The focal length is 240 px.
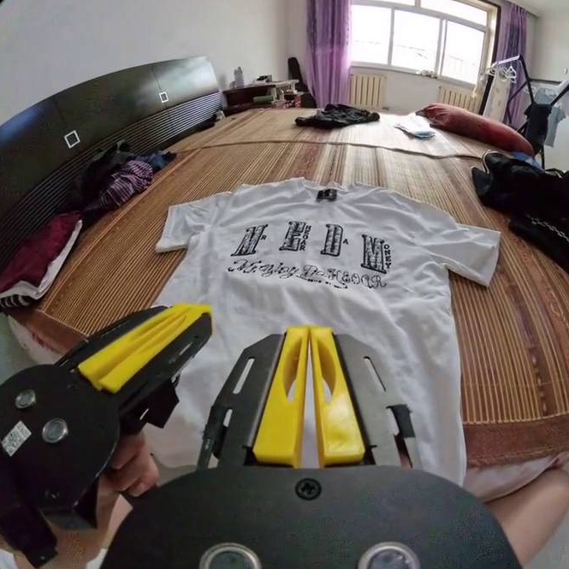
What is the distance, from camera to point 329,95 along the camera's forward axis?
286.9cm

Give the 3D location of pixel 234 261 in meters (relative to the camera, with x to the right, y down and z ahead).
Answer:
(-0.093, -0.044, 0.448)

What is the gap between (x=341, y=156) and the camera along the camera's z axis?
748 millimetres

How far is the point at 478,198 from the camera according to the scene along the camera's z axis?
517 mm

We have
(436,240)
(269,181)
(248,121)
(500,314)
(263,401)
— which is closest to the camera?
(263,401)

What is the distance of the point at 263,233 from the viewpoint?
1.633 feet

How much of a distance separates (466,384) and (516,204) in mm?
547

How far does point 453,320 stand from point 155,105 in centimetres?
169.1

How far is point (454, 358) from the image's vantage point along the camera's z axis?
24.8 cm

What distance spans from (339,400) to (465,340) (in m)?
0.34

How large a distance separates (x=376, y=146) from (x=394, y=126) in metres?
0.47

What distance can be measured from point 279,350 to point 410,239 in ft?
1.47

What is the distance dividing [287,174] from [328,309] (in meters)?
0.49

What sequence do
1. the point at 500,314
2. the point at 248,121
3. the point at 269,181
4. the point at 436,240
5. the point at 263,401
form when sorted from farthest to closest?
the point at 248,121
the point at 269,181
the point at 436,240
the point at 500,314
the point at 263,401

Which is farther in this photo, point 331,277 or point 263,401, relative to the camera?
point 331,277

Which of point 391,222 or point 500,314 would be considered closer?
point 500,314

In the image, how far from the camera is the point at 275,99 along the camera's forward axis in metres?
1.72

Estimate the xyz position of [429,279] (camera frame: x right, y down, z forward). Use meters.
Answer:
(0.247, -0.011, 0.365)

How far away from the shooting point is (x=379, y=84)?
103.32 inches

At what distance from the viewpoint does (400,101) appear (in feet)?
8.86

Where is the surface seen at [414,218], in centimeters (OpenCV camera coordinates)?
(28.6, -15.1, 47.6)

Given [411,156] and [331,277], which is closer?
[331,277]

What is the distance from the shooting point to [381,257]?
423 millimetres
